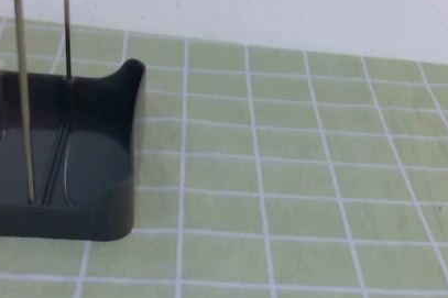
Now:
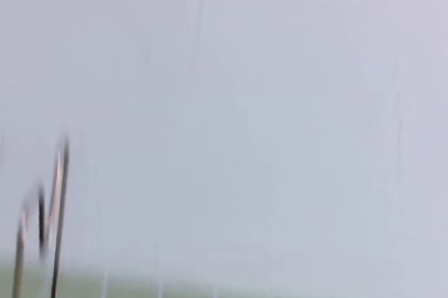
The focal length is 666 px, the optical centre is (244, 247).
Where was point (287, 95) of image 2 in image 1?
out of view
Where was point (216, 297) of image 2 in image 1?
[246, 45]
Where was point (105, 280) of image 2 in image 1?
[123, 26]
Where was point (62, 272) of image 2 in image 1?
[76, 17]
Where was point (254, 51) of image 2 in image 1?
out of view
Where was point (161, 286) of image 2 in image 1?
[185, 31]
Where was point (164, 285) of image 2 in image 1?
[189, 30]
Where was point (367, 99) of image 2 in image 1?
out of view
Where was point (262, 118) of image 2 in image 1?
out of view
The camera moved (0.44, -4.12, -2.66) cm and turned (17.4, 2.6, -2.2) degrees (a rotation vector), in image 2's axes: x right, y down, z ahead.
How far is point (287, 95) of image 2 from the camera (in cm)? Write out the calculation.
Match in image 1: out of view, so can't triangulate
Depth by eye ≈ 53.1 cm
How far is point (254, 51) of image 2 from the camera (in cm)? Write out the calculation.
Match in image 1: out of view, so can't triangulate
Depth by eye ≈ 51.7 cm
